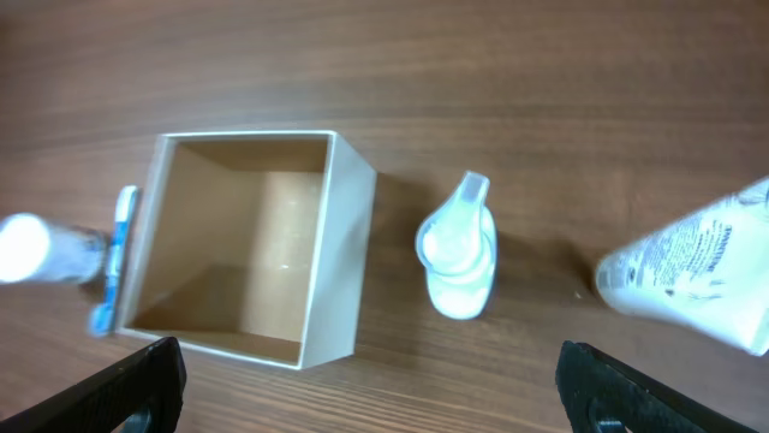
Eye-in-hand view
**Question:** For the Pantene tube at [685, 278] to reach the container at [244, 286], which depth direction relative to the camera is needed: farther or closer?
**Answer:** farther

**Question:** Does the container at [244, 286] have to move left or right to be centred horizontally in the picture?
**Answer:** right

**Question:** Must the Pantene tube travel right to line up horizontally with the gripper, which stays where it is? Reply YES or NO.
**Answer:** NO

